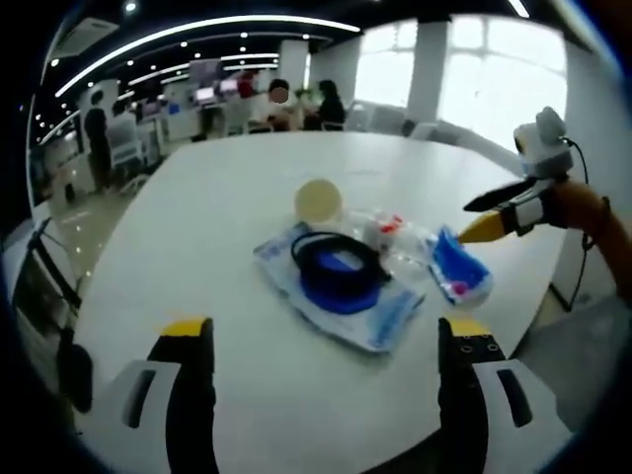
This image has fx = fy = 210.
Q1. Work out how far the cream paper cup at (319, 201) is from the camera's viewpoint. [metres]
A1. 0.313 m.

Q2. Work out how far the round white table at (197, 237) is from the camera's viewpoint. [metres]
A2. 0.310 m.

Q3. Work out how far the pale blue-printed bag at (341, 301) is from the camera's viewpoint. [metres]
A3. 0.229 m.

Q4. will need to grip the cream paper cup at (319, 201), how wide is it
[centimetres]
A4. 7.3 cm.

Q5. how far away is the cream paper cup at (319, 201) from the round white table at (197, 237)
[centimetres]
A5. 21.4 cm.

